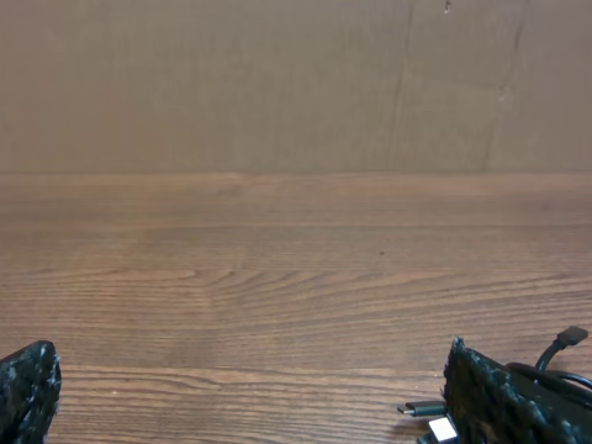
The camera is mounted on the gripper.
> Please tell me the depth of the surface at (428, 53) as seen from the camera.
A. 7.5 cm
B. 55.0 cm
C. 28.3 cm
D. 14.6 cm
B.
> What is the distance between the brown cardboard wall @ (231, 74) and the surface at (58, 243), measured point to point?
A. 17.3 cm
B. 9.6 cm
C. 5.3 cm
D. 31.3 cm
D.
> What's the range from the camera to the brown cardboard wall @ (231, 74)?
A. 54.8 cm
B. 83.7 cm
A.
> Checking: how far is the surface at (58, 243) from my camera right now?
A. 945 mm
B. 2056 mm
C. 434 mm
C.
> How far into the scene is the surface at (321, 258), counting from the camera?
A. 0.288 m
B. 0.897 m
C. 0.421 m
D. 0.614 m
C.
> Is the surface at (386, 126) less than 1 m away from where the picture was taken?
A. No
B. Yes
B.
